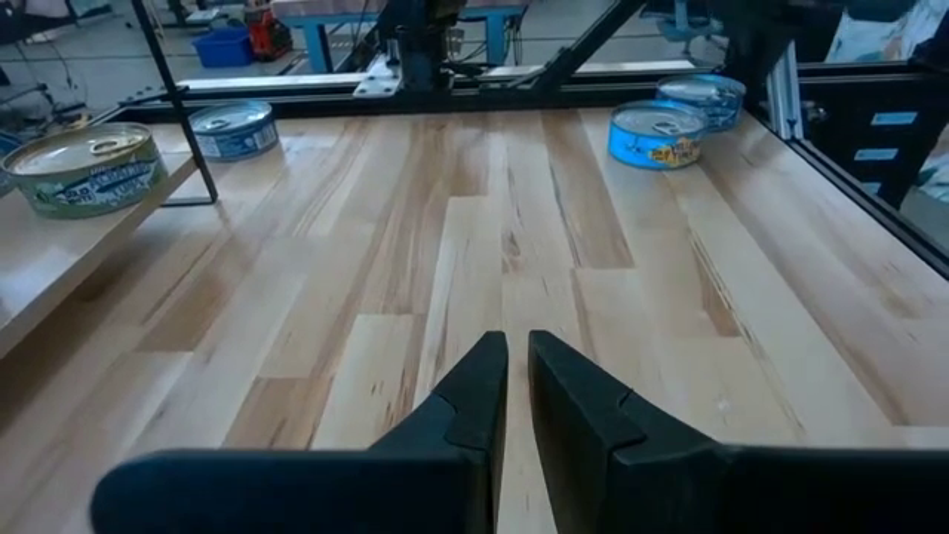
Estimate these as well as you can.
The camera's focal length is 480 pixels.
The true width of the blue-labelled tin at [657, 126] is 0.080 m.
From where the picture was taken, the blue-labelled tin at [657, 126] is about 0.420 m away.
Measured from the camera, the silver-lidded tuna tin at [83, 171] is 0.304 m away.
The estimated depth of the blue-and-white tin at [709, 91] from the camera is 0.480 m.
